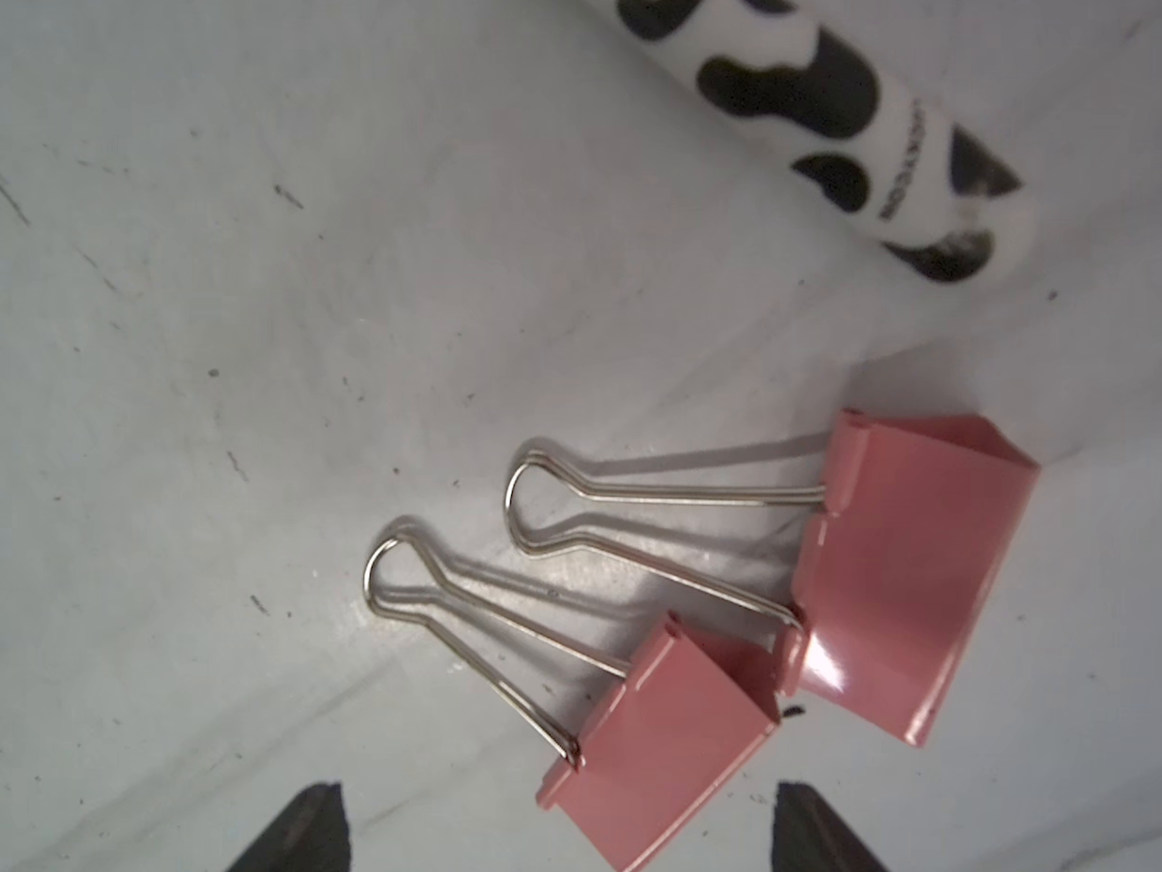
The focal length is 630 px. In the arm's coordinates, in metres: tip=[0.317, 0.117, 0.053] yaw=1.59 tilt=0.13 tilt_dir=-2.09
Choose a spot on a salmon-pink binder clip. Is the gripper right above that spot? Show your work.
Salmon-pink binder clip: at (684, 720)
Spot straight below the gripper: (584, 662)
Gap right in the image ≈ 0.019 m
Gap up in the image ≈ -0.001 m
Image right, in the arm's axes = (cos(yaw), sin(yaw)) = (cos(1.59), sin(1.59)) = (-0.019, 1.000)
Image up, in the arm's axes = (-sin(yaw), cos(yaw)) = (-1.000, -0.019)
Move = gap right · image right + gap up · image up = 0.019 · (-0.019, 1.000) + (-0.001) · (-1.000, -0.019) = (0.001, 0.019) m
Target = tip + move = (0.317, 0.117) + (0.001, 0.019) = (0.318, 0.136) m
Length of the move = √(0.001² + 0.019²) = 0.019 m
Lined up (within 0.02 m)? 0.019 < 0.02, so yes
